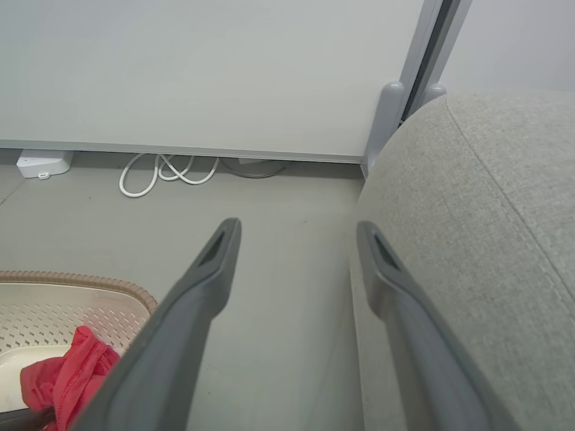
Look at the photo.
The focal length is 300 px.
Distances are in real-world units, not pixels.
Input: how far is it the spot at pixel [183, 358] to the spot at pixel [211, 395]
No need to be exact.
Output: approx 377mm
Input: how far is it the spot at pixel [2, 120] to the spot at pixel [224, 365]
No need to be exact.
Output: approx 617mm
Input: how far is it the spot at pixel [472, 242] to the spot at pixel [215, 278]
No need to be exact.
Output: approx 149mm
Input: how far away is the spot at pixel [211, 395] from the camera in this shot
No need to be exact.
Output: Roughly 377mm from the viewpoint.
